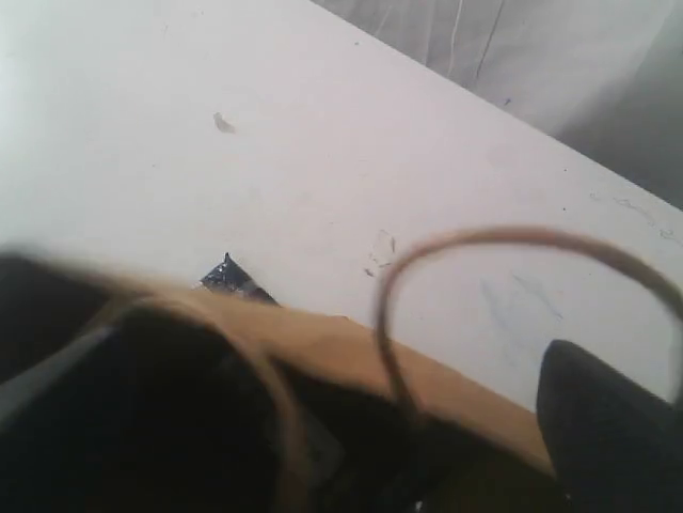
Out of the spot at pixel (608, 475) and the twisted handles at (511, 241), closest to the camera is the spot at pixel (608, 475).
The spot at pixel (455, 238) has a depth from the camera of 479 millimetres.
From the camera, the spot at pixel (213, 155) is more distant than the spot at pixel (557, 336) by 99 millimetres.
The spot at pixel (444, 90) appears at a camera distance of 573 millimetres.
